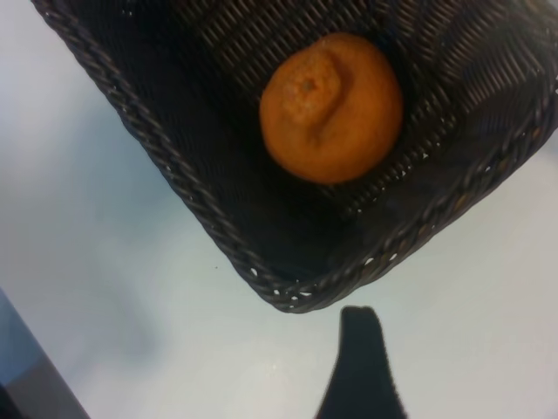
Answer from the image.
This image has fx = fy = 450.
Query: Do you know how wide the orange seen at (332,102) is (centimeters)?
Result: around 9.5 centimeters
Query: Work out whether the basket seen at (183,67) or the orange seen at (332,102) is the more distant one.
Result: the basket
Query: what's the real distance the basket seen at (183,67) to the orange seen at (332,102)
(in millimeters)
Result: around 138 millimeters
